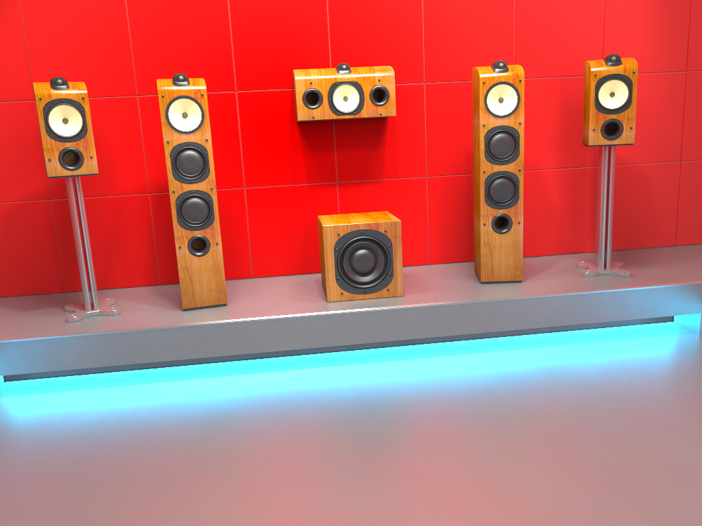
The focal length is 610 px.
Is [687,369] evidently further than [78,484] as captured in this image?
Yes

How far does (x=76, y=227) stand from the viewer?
8.88 ft

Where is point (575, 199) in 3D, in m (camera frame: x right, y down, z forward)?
(1.29, -0.36, 3.49)

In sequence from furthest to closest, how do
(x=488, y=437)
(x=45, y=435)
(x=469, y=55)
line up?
(x=469, y=55) > (x=45, y=435) > (x=488, y=437)

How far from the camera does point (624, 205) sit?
354 centimetres

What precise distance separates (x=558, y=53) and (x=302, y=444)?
8.26 feet

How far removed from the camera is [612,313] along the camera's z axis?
2795 mm

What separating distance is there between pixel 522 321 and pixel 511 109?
3.20 ft

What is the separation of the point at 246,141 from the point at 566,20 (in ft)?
6.04

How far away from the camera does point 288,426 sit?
2170 millimetres

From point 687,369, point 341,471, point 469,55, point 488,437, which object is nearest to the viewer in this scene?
point 341,471

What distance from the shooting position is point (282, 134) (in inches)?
127

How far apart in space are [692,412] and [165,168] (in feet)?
8.60

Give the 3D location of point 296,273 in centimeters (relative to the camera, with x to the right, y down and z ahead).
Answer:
(-30, 6, 339)

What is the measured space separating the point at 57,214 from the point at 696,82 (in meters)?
3.58

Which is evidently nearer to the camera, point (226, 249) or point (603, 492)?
point (603, 492)

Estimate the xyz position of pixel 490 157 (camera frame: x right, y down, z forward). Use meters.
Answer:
(0.71, -0.54, 3.08)

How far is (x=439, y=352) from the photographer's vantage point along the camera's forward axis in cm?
281

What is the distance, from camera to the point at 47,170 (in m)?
2.58

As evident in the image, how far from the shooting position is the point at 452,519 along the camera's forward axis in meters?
1.61

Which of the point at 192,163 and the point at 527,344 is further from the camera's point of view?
the point at 527,344

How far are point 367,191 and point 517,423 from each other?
1.64 metres

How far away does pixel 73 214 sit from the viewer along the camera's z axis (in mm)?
2697
